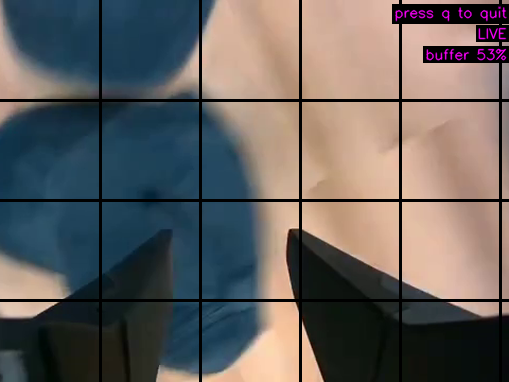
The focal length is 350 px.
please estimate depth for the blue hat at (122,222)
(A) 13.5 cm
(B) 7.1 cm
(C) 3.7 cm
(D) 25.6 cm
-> (D)
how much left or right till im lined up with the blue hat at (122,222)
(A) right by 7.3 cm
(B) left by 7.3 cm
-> (B)
